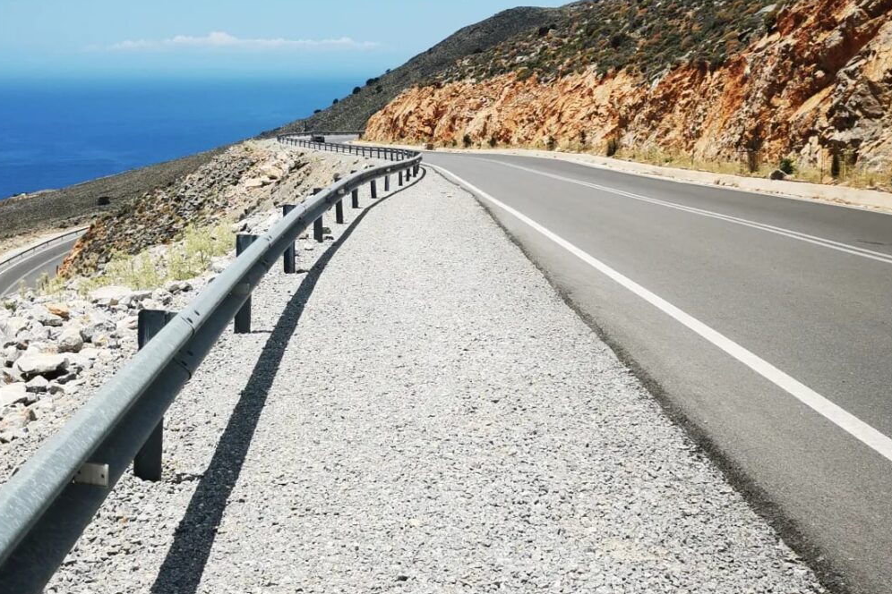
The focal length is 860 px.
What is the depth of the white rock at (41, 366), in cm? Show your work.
Endpoints: (14, 366), (69, 364)
True size ≈ 38.2 cm
Apparent size = √((69 − 14)² + (366 − 364)²) = 55 px
Depth = focal length × true size / apparent size = 860 × 38.2 / 55 = 597.3 cm
